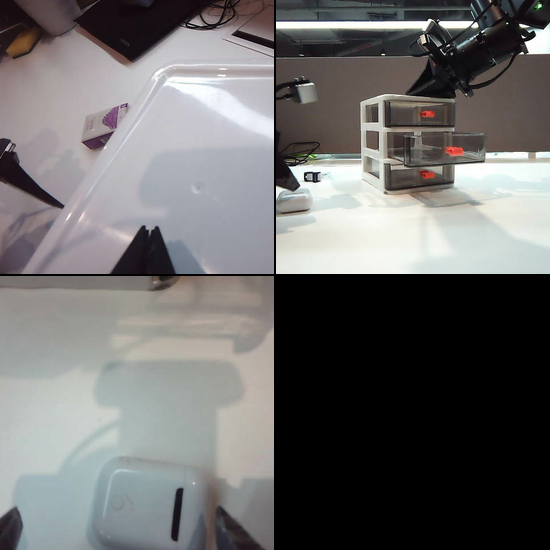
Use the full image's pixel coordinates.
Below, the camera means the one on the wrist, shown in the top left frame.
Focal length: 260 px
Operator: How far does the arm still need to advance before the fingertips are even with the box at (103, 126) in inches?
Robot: 10.7
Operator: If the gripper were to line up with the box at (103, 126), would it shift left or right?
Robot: left
